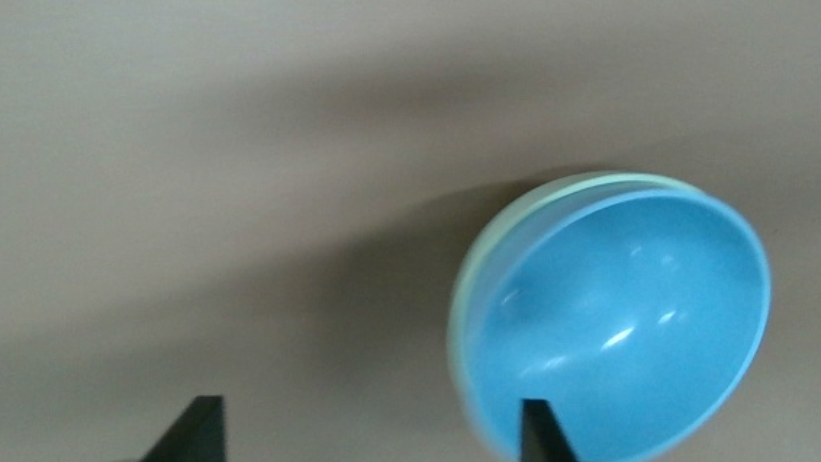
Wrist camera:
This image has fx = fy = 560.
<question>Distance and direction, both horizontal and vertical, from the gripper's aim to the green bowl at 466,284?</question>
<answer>Needs 3.5 cm right and 2.1 cm up to point at the green bowl at 466,284.</answer>
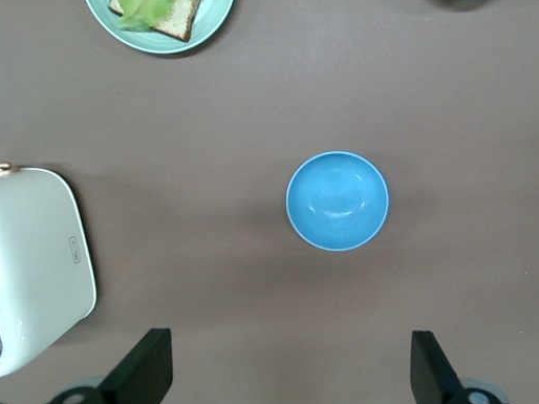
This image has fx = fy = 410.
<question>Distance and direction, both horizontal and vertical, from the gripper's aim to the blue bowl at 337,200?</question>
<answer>Needs 3.5 cm right and 0.6 cm up to point at the blue bowl at 337,200.</answer>
